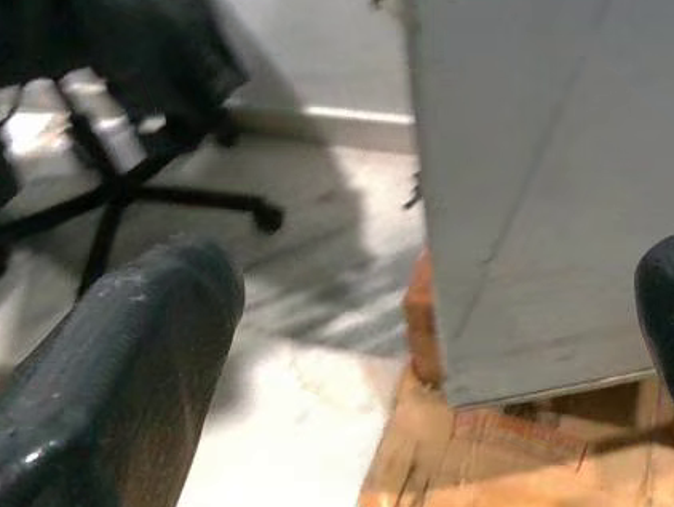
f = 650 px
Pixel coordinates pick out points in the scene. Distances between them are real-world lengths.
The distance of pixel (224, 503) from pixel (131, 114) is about 53 cm.
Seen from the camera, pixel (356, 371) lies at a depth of 100 cm.
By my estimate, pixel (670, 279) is 9 cm from the camera.
